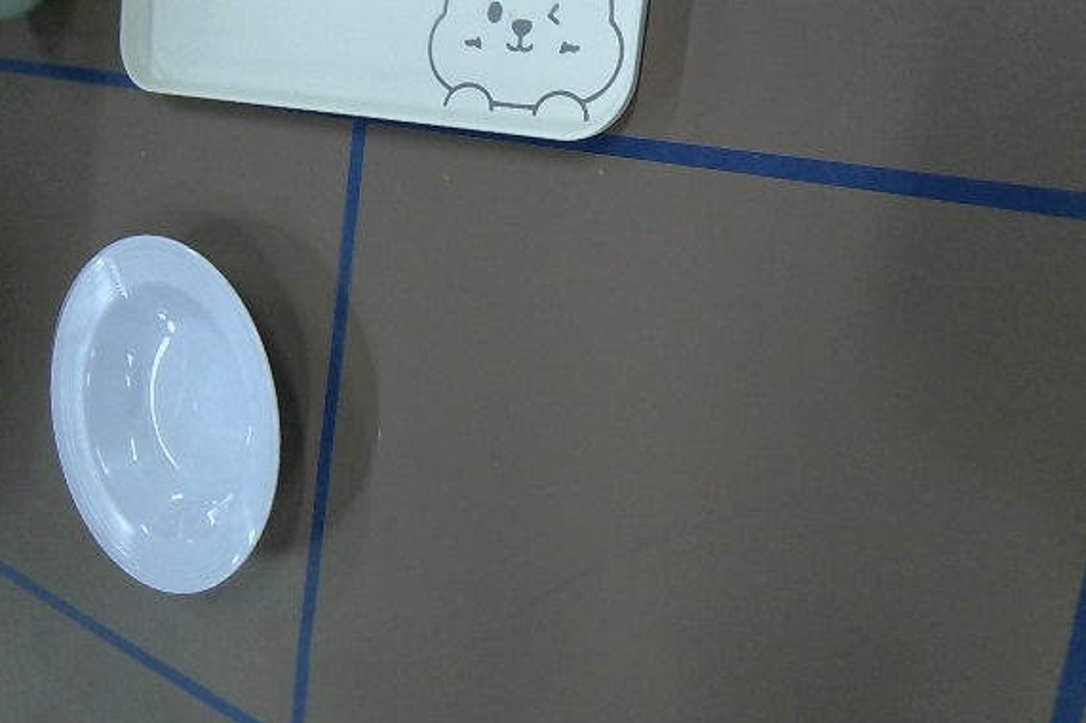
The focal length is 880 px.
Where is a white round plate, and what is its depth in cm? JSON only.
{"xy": [164, 392], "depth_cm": 58.2}
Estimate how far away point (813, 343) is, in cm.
37.9
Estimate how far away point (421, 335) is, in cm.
48.5
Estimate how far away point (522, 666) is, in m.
0.463
